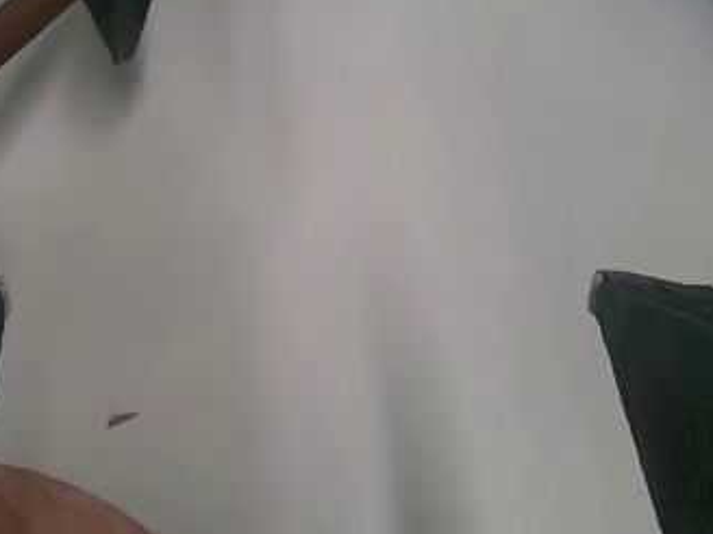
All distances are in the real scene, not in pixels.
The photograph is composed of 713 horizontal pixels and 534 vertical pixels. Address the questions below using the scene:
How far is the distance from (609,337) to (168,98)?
0.169 meters

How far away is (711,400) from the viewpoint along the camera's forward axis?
84mm

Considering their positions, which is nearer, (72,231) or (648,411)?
(648,411)

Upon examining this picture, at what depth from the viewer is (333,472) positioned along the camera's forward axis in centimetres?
18.2

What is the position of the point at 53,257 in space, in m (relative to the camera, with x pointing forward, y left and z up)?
(0.209, 0.076, 0.002)

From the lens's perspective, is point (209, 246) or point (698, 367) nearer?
point (698, 367)

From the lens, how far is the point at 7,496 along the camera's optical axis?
0.163 m

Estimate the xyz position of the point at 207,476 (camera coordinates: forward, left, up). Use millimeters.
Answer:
(179, 31, -44)

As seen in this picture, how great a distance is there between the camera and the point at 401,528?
0.176m

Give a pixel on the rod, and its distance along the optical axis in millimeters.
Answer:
(11, 24), 200 millimeters

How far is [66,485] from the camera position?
0.166 m

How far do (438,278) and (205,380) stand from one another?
0.197ft

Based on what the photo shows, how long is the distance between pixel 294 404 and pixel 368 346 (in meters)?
0.022

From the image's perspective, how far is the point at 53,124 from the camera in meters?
0.233

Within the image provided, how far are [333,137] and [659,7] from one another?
0.115 metres

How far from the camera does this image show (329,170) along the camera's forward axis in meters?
0.227

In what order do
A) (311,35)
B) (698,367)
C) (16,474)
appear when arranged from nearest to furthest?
(698,367) < (16,474) < (311,35)

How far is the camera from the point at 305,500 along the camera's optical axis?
0.178 meters
